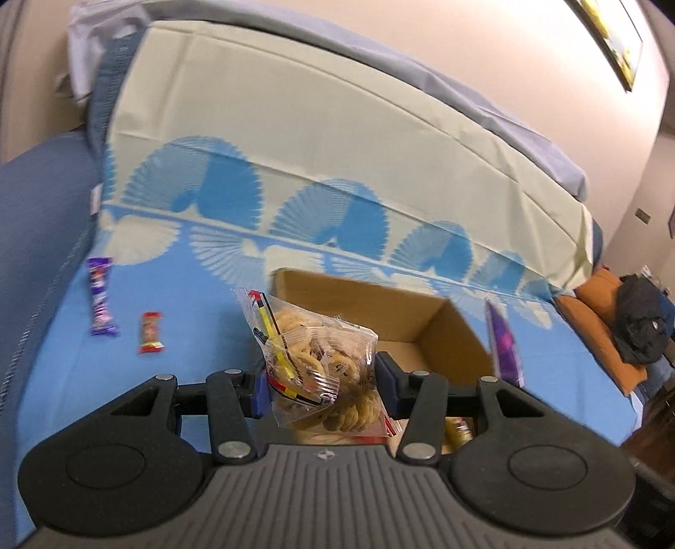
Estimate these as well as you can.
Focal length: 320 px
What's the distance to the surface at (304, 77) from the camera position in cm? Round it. 52 centimeters
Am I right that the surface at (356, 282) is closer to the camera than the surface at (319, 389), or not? no
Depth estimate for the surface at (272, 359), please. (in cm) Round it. 13 centimeters
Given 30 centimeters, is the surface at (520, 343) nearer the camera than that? no
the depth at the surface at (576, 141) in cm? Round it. 93 centimeters
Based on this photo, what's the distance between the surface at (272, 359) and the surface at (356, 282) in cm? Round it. 29 centimeters
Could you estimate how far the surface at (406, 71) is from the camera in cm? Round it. 59 centimeters
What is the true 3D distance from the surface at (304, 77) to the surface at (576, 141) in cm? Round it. 114 centimeters
